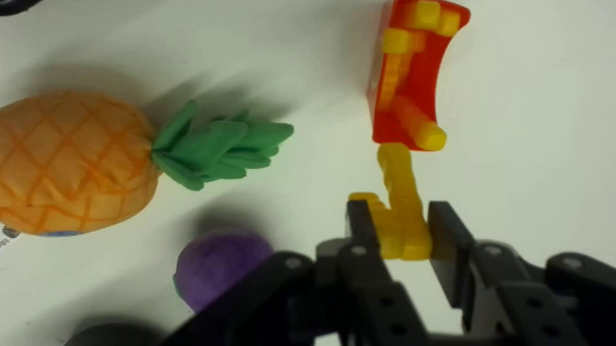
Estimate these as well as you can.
Measured from the camera, the plush pineapple at <63, 164> is 0.23m away.
Measured from the camera, point <181, 113> is 0.27m away.
In this image, the depth of point <412, 286> is roughly 0.36m.
Seen from the camera, of point <604, 225> and point <69, 151> the further one is point <604, 225>.
The camera is separated from point <117, 81> by 0.29m.
Comparing how far point <356, 68> and point <24, 146> are from the camera, the nearer is point <24, 146>.
